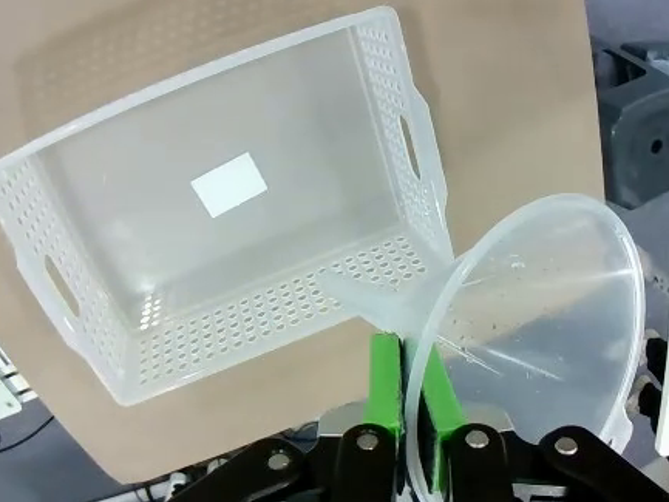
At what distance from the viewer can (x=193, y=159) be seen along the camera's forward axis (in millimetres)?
416

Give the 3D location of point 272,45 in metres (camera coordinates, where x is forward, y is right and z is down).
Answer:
(0.333, -0.040, -0.127)

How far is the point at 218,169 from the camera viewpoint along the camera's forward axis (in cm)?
42.4

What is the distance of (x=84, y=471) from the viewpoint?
1593 millimetres

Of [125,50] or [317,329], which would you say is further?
[317,329]

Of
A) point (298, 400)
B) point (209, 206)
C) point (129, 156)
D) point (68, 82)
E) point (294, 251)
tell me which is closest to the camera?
point (68, 82)

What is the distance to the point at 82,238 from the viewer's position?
0.422 m

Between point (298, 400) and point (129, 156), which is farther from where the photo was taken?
point (298, 400)

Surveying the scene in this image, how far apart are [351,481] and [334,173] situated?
0.370 metres

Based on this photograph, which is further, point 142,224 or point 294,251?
point 294,251

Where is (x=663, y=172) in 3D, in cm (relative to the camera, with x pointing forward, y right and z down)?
(112.8, 75.6, -17.8)

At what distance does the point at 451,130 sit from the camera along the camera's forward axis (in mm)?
456

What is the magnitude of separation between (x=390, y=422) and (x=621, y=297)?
0.092m

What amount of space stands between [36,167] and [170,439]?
303 mm

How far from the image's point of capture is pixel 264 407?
1.791 feet

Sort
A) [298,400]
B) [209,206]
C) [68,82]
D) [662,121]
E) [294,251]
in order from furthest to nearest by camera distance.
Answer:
[662,121], [298,400], [294,251], [209,206], [68,82]

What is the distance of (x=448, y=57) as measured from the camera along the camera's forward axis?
42.3cm

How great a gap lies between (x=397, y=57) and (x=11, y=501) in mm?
1962

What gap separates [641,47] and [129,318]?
1568 mm

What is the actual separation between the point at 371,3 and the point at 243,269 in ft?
0.781

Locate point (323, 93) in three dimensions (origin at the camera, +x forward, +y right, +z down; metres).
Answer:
(0.414, -0.009, -0.119)

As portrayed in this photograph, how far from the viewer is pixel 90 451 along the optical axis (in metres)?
0.523

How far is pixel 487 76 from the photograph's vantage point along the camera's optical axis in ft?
1.434
